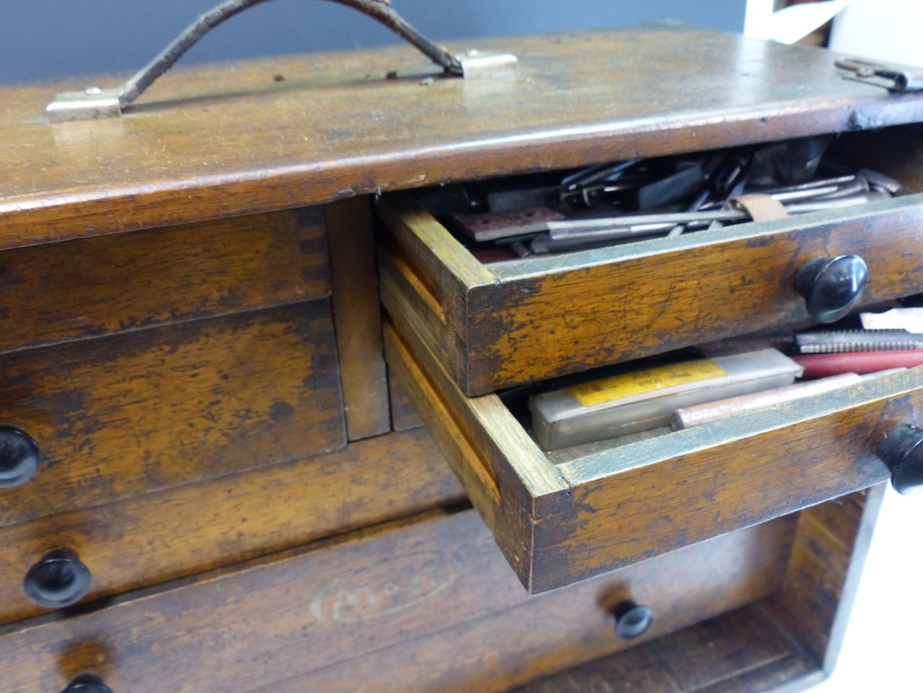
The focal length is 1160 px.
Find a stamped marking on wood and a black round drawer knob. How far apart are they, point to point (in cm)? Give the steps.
Stamped marking on wood: at (385, 589), depth ≈ 46.4 cm
Black round drawer knob: at (831, 286), depth ≈ 36.4 cm
Offset across the image ≈ 18.7 cm
Depth offset = 46.4 − 36.4 = 10.0 cm
Straight-line distance = √(offset across the image² + depth offset²) = √(18.7² + 10.0²) = 21.2 cm
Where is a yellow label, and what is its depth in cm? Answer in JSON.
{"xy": [644, 381], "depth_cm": 38.2}
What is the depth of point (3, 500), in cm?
38.7
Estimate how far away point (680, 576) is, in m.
0.520
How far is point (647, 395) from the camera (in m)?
0.373
